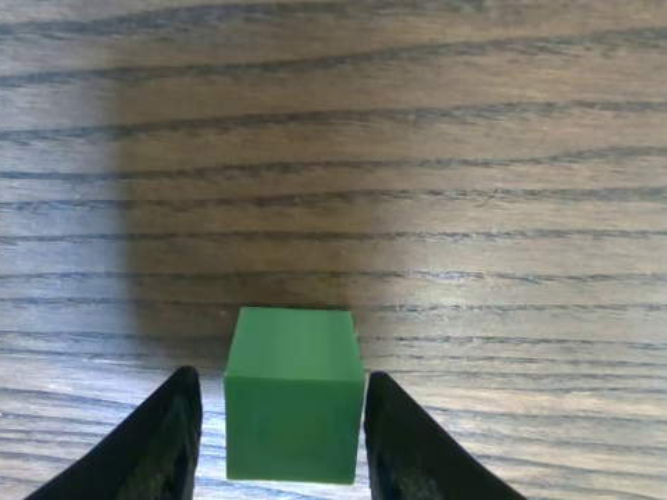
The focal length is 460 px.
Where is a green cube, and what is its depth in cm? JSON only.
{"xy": [296, 377], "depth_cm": 8.4}
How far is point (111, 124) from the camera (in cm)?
9.8
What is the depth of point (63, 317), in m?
0.112
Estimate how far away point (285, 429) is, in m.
0.085
